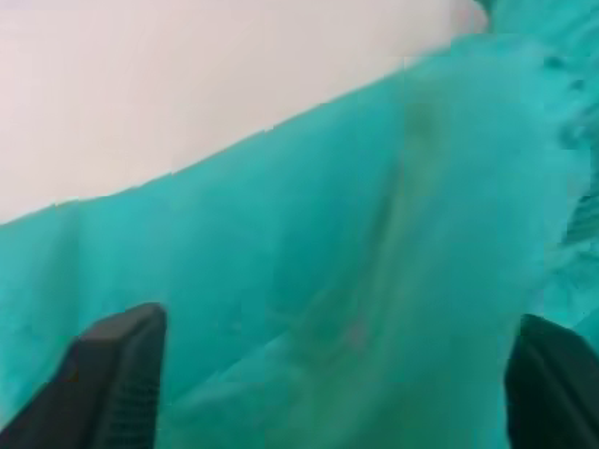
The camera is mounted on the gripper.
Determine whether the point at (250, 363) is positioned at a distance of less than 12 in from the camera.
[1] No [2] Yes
2
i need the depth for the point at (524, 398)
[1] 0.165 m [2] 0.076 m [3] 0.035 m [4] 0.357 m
2
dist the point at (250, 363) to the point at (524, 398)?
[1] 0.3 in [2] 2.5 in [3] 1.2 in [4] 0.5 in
2
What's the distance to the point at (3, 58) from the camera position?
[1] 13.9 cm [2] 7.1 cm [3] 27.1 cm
3
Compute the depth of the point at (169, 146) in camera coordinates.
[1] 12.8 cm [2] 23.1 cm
2
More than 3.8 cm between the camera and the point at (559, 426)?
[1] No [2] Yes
2
